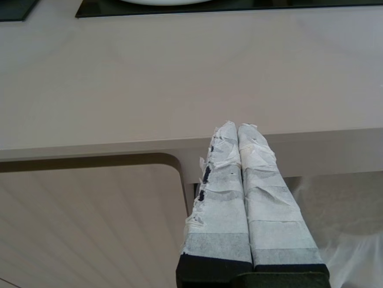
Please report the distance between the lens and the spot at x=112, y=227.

about 43.0 centimetres

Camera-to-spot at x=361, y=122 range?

about 29.0 centimetres

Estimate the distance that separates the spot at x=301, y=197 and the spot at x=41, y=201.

about 57.6 centimetres

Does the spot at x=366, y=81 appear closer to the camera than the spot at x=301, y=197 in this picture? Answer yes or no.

yes

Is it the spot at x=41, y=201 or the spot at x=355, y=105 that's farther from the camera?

the spot at x=41, y=201

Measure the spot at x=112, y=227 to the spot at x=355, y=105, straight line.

about 36.6 centimetres

